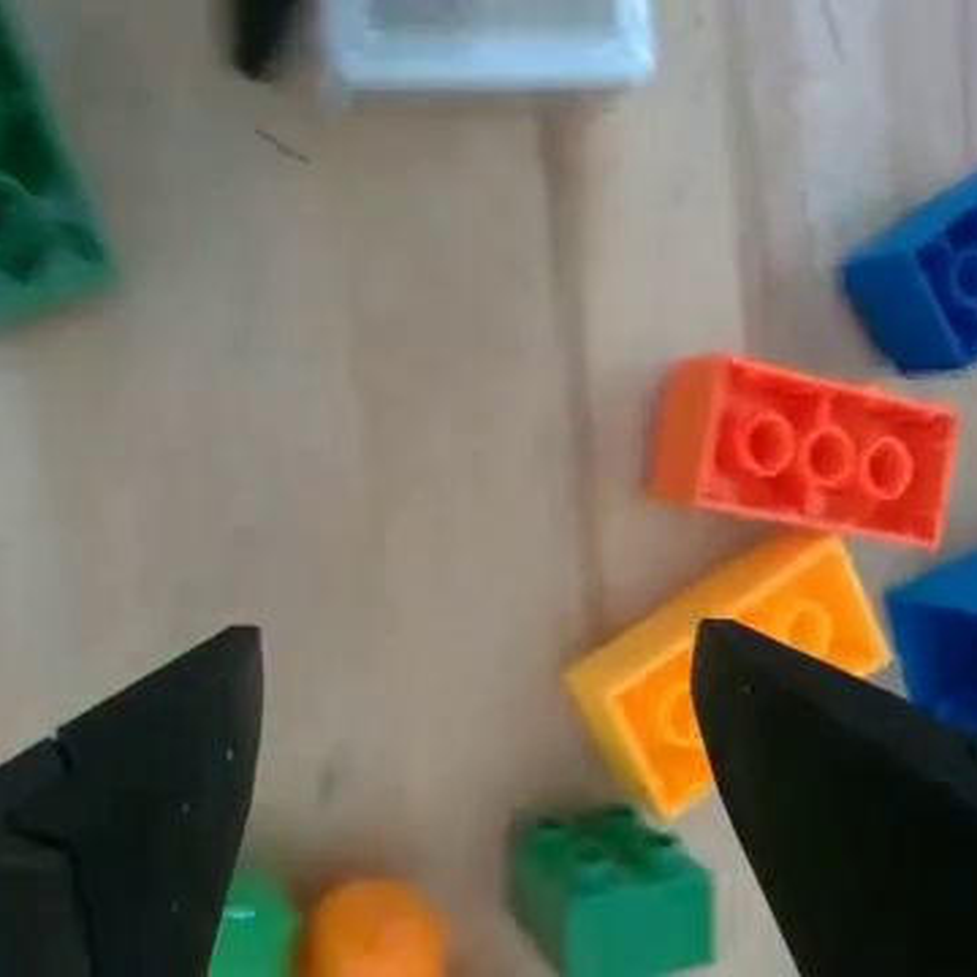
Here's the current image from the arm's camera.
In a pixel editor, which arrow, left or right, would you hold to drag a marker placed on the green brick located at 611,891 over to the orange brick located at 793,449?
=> right
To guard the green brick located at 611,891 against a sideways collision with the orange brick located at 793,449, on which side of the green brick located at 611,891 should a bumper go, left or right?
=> right
